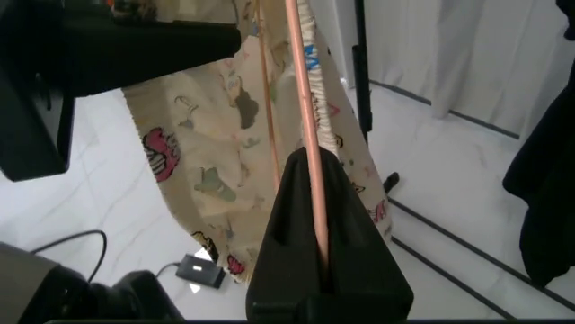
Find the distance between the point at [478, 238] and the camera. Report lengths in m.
1.062
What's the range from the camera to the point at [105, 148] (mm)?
2088
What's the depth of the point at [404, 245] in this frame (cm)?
110.8
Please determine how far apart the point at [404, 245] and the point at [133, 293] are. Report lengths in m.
0.964
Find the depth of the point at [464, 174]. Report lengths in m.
1.250
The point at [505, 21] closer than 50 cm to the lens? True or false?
False
